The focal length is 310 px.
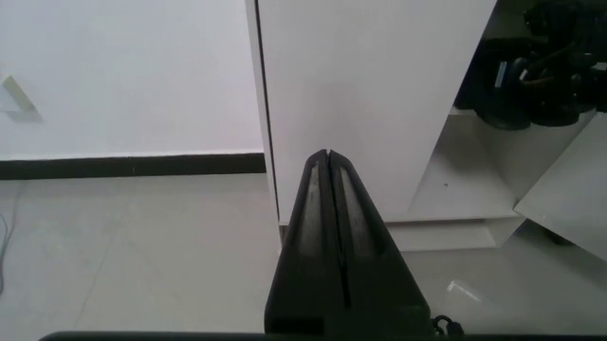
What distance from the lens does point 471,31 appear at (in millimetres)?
256

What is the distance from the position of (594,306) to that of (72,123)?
37.25 inches

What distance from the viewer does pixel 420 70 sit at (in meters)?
0.280

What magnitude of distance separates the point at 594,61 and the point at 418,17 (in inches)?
6.52

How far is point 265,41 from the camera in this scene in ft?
0.830

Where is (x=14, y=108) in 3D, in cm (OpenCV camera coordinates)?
(-47.6, -10.9, 50.6)

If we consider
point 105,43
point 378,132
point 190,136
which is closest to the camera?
point 378,132

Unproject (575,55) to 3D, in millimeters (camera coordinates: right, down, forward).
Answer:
(240, -104, 264)

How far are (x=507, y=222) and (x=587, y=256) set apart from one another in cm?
18.5

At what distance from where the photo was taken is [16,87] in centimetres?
49.3

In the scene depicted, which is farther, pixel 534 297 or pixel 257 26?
pixel 534 297

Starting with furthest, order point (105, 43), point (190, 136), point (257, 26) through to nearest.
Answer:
point (190, 136) > point (105, 43) > point (257, 26)

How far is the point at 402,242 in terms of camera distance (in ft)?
1.821

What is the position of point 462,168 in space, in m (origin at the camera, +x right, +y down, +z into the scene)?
(0.270, -0.010, 0.513)

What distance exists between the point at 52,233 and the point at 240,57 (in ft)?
1.565

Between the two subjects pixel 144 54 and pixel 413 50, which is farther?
pixel 144 54

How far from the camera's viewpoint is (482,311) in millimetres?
490

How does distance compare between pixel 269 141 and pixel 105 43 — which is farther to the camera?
pixel 105 43

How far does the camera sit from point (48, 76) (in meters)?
0.487

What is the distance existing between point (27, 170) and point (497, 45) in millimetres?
826

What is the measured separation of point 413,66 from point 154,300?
50.3 cm

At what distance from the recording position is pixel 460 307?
494mm

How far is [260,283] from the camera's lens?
0.511 m
